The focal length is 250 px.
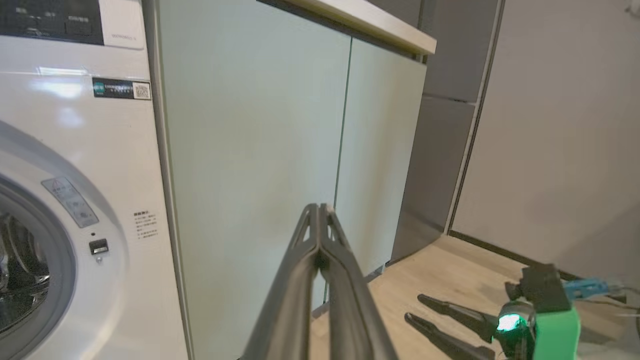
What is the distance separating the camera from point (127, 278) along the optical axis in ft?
1.195

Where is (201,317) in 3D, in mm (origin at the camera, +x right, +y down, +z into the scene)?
(-222, 269, 460)

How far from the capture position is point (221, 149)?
1.345ft

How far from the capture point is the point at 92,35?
0.272m

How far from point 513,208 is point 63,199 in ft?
6.233

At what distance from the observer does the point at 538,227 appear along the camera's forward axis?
1394 mm

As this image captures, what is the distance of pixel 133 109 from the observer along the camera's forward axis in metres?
0.317

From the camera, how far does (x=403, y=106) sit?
0.776 meters

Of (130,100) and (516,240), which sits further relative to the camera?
(516,240)

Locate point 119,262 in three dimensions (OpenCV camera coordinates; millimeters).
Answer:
(-297, 130, 357)

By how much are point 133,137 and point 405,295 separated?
1179 millimetres

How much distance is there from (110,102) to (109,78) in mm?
29

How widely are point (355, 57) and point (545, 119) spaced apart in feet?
4.439

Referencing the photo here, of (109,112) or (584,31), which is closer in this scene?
(109,112)

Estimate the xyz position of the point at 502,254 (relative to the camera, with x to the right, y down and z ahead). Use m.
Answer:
(1.156, 0.498, 1.508)

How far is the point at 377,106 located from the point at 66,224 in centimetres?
67.1

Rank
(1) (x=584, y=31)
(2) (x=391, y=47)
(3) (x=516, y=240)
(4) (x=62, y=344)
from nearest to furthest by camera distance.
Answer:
(4) (x=62, y=344)
(2) (x=391, y=47)
(1) (x=584, y=31)
(3) (x=516, y=240)

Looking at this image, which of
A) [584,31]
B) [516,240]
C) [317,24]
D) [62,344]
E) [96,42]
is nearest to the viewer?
[96,42]

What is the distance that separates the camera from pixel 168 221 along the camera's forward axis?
0.385 metres

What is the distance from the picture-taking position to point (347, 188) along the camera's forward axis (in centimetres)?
67.4

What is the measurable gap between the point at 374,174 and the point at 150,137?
0.581 meters

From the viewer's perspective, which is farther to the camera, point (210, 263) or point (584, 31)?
point (584, 31)

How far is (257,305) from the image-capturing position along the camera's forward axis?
0.552 meters
